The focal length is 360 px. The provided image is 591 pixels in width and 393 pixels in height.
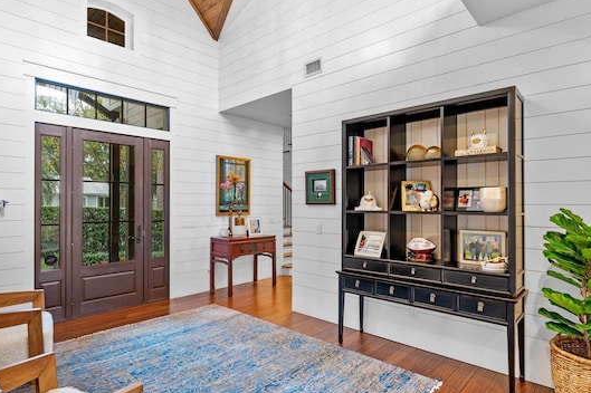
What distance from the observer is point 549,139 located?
2.77 meters

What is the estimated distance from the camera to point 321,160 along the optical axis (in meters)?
4.27

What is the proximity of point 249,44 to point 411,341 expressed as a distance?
14.2 feet

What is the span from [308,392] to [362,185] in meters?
2.09

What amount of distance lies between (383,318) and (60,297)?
3636 mm

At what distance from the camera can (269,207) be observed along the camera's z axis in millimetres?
6467

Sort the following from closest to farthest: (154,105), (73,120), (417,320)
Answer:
(417,320)
(73,120)
(154,105)

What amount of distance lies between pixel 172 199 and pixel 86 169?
3.82 feet

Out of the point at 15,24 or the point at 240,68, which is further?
the point at 240,68

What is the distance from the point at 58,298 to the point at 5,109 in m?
2.13

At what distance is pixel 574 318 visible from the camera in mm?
2652

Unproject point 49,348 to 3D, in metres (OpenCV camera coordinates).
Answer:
(-1.81, 1.12, 2.62)

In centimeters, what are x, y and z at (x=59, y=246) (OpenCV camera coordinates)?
(-274, 58, 416)

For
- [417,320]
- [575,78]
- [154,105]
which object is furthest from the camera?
[154,105]

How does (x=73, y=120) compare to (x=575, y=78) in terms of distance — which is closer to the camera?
(x=575, y=78)

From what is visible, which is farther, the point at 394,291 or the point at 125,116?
the point at 125,116

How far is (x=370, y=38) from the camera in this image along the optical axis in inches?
151

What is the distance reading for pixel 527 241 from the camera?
285 centimetres

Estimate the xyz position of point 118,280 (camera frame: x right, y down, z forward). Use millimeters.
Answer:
(-2275, 1088, 4622)

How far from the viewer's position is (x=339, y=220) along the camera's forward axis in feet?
13.3

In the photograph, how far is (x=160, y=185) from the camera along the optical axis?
200 inches

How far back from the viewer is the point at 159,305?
15.7 feet

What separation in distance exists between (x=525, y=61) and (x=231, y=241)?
3.98m
